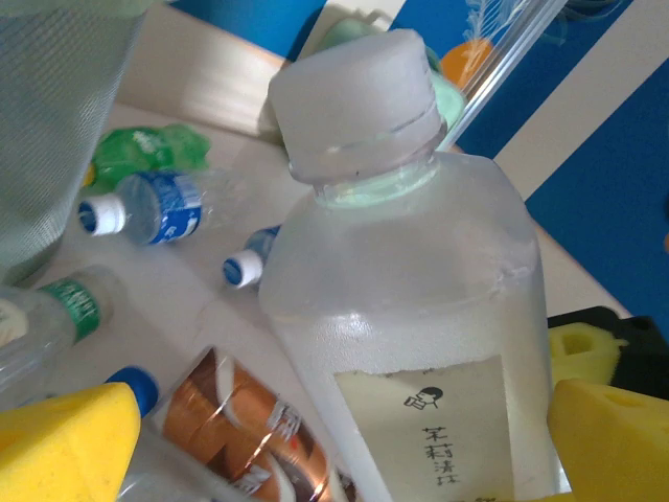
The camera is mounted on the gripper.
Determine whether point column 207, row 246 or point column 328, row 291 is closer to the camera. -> point column 328, row 291
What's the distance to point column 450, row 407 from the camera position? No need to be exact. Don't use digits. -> nine centimetres
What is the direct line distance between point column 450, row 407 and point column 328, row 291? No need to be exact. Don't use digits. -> four centimetres
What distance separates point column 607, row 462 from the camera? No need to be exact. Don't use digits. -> seven centimetres
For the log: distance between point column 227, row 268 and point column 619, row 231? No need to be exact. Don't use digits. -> sixty-four centimetres
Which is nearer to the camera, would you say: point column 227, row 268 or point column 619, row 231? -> point column 227, row 268
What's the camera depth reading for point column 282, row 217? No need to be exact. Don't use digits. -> fifty-four centimetres
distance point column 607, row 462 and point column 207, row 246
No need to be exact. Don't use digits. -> thirty-nine centimetres
